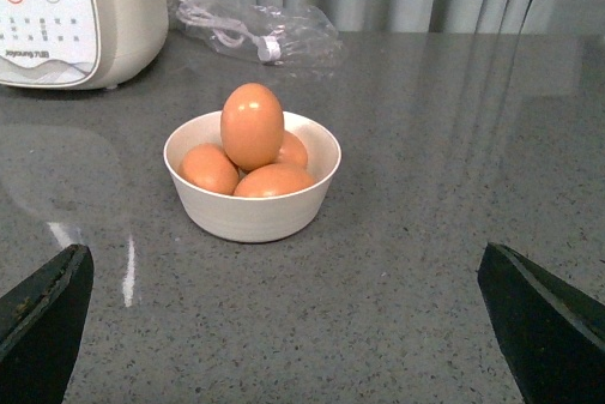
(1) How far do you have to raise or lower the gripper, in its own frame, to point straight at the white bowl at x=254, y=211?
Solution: 4.0 inches down
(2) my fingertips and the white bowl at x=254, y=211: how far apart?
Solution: Approx. 7.2 inches
